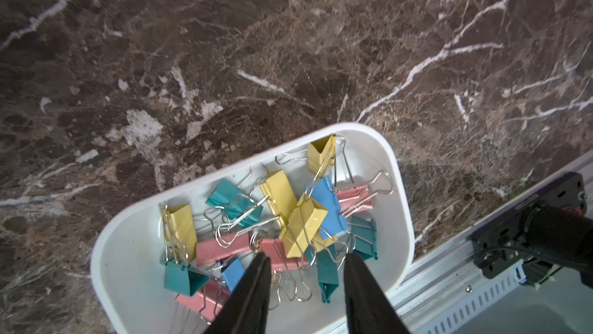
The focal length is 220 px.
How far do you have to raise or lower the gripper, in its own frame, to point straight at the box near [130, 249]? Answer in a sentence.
It's 69 mm down.
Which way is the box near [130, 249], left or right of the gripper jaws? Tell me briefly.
Going by the photo, left.
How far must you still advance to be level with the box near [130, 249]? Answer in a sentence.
That'd be 61 mm.
